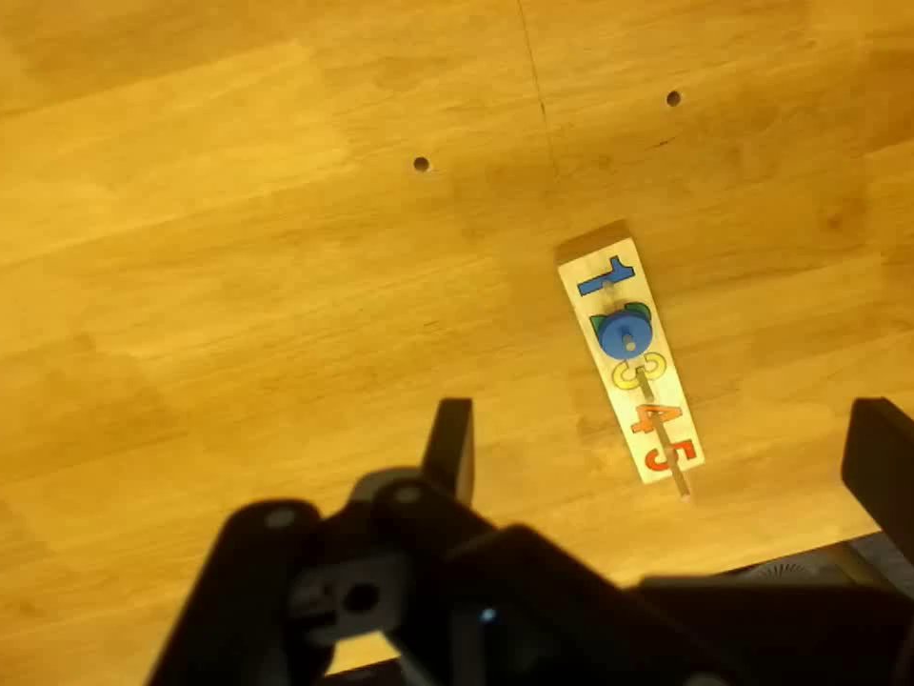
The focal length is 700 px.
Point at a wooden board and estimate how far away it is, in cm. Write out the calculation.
Pixel: (591, 247)
Edge pixels: (595, 368), (668, 342)
Size in the image = √((668 - 595)² + (368 - 342)²) = 77 px
Physical size ≈ 5.6 cm
Distance = focal length · physical size / size in the image = 700 · 5.6 / 77 = 50.9 cm
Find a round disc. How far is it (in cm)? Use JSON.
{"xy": [624, 335], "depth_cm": 49.4}
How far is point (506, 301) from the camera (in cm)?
48.4
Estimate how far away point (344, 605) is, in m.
0.111
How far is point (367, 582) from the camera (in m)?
0.111
